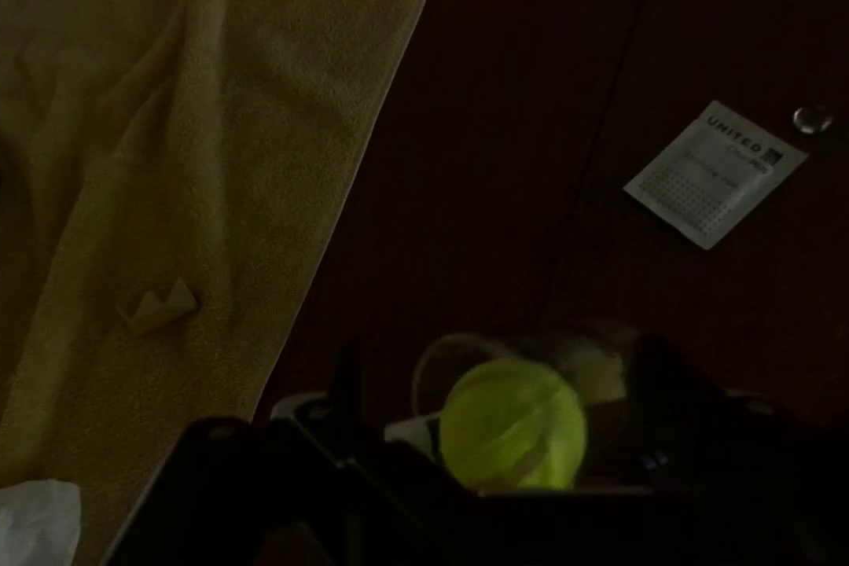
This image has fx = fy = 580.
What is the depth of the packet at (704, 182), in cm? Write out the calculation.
Physical span ≈ 7.9 cm
Endpoints: (665, 221), (761, 128)
Span in the image = √((761 − 665)² + (221 − 128)²) = 134 px
Distance = focal length × physical span / span in the image = 580 × 7.9 / 134 = 34.2 cm
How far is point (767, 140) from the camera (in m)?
0.343
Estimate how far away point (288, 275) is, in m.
0.430
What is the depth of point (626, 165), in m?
0.372
